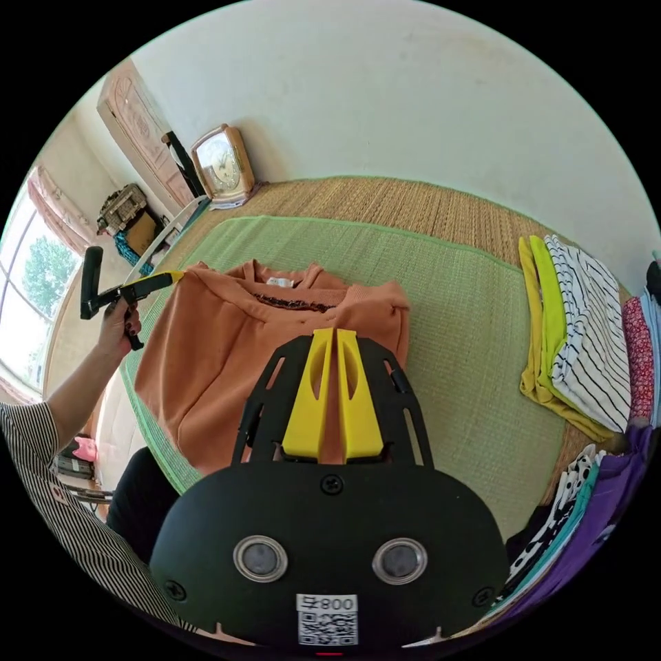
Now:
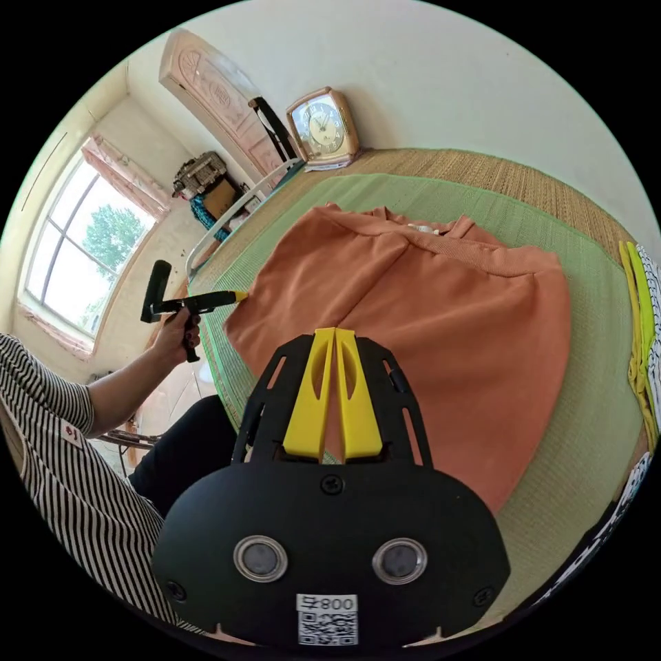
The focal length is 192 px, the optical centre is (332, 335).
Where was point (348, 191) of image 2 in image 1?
[235, 238]
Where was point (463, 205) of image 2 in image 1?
[325, 245]
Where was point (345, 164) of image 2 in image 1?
[242, 202]
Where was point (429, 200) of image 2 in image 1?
[296, 245]
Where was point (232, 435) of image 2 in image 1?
[164, 476]
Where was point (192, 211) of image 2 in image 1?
[116, 247]
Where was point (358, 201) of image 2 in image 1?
[240, 250]
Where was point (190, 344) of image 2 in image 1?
moved
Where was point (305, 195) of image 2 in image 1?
[204, 241]
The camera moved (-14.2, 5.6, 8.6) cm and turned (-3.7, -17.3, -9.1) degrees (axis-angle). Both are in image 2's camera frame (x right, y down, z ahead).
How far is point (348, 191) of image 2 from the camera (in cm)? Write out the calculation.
Same point in image 1: (235, 238)
Lens distortion: too large to triangulate
Depth by eye ≈ 50.8 cm
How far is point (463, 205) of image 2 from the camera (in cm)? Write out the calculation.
Same point in image 1: (325, 245)
Lens distortion: too large to triangulate
Depth by eye ≈ 30.5 cm
